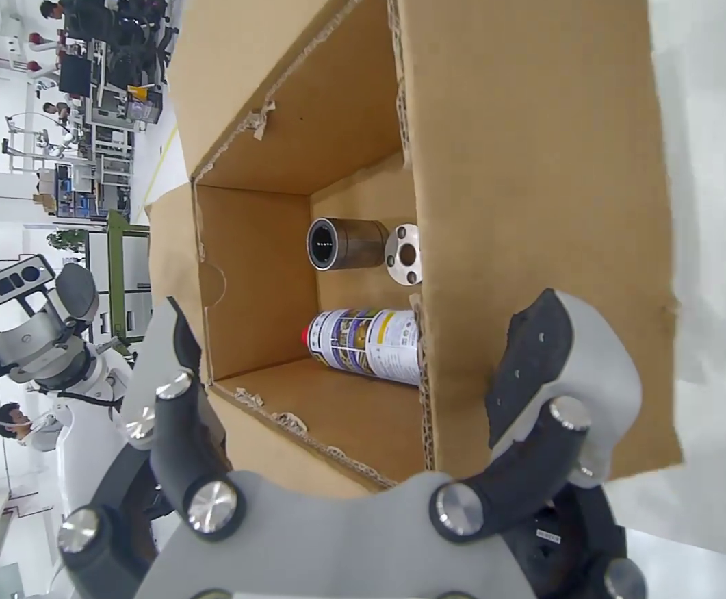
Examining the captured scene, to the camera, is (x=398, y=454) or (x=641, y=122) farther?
(x=398, y=454)

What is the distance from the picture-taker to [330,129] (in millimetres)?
257

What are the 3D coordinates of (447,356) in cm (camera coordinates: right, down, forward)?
(3.1, 2.2, 12.5)

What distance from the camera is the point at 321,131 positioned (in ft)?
0.85

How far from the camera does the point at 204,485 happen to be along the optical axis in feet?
0.20

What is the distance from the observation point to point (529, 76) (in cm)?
11.6

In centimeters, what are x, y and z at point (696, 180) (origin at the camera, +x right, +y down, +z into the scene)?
(18.8, -6.6, 17.3)

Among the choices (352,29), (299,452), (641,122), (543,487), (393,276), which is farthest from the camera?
(393,276)

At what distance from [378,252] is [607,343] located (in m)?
0.27

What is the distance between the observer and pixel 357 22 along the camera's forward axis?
15.0 cm

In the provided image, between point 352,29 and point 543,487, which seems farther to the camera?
point 352,29

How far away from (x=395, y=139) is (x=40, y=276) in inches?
16.64

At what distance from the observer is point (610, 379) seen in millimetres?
69

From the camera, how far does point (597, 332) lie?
74mm

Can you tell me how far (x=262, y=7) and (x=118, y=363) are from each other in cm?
46.0

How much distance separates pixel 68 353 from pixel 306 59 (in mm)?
387

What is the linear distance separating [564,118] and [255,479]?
0.15 m

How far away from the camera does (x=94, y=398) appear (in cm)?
39.4

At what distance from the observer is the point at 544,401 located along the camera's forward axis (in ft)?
0.23

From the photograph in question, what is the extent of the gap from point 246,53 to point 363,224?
0.555 ft

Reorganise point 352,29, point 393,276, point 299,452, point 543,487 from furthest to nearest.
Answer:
point 393,276 > point 299,452 > point 352,29 > point 543,487

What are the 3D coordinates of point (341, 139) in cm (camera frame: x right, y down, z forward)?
(-2.1, -13.9, 27.7)
